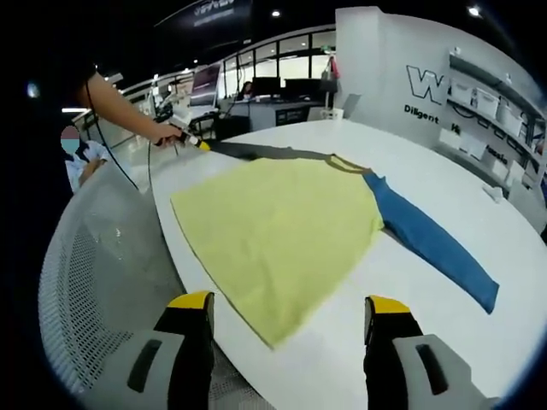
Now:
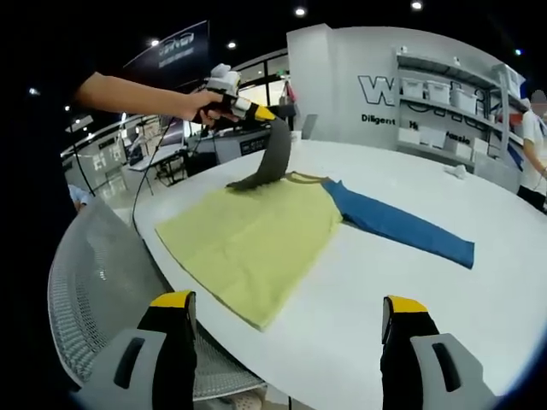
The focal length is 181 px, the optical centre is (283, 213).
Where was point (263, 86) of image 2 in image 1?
[306, 58]
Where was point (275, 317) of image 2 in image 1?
[293, 338]
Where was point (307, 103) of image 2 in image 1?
[350, 82]
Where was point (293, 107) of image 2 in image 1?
[336, 83]
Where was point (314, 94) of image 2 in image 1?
[358, 74]
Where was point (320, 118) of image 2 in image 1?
[362, 99]
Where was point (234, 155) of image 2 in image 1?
[269, 123]
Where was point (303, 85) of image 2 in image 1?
[349, 64]
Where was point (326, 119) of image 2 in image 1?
[368, 101]
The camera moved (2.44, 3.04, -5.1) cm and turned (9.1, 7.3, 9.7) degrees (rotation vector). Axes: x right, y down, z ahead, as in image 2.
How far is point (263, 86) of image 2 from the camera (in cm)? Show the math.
Match in image 1: (306, 58)
Lens distortion: too large to triangulate
Depth ≈ 338.2 cm
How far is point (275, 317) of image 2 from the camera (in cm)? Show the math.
Match in image 1: (293, 338)
Lens distortion: too large to triangulate
Depth ≈ 18.5 cm
